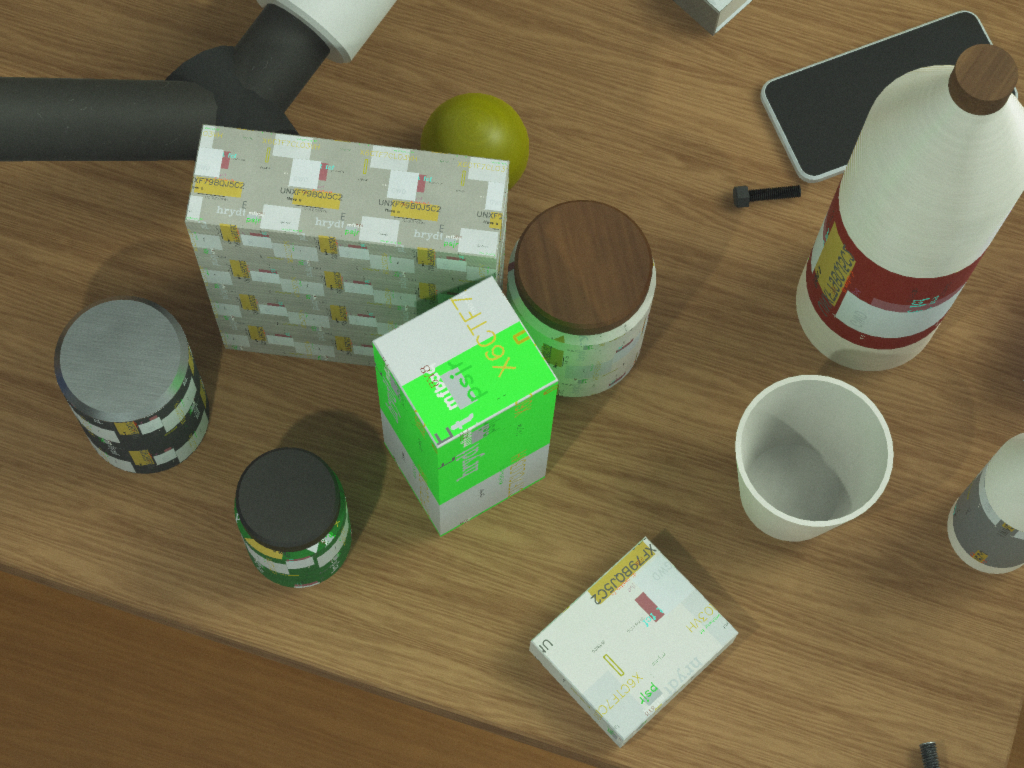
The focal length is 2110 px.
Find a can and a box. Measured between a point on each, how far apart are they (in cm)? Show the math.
Can: at (132, 384), depth ~ 115.2 cm
Box: at (465, 404), depth ~ 107.6 cm
Difference across the image ~ 18.4 cm
Depth difference = 115.2 - 107.6 = 7.6 cm
Total distance = sqrt(difference across the image**2 + depth difference**2) = sqrt(18.4**2 + 7.6**2) = 19.9 cm
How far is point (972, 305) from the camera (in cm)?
129.7
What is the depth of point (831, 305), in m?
1.222
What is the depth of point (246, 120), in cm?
121.5
